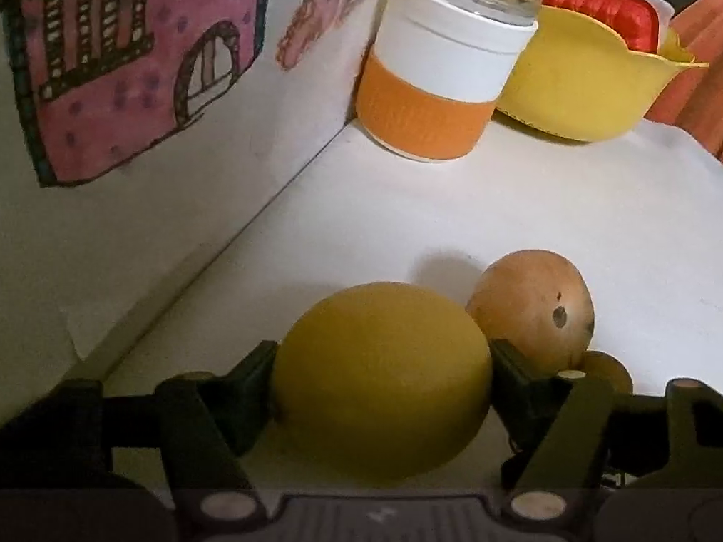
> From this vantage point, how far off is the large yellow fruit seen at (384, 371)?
12.0 centimeters from the camera.
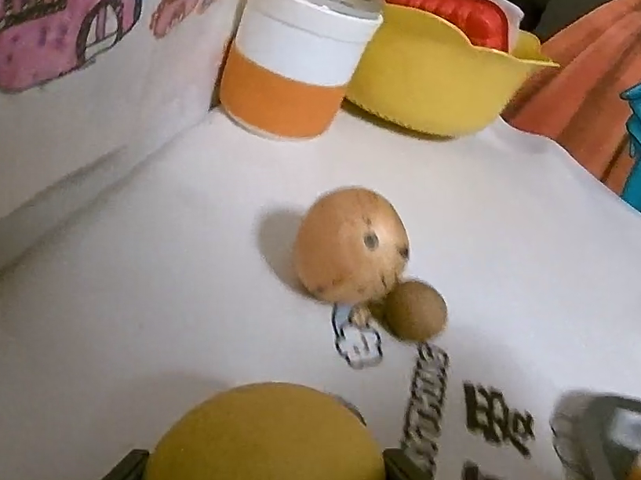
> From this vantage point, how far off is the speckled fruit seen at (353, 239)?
23.2 centimeters from the camera.
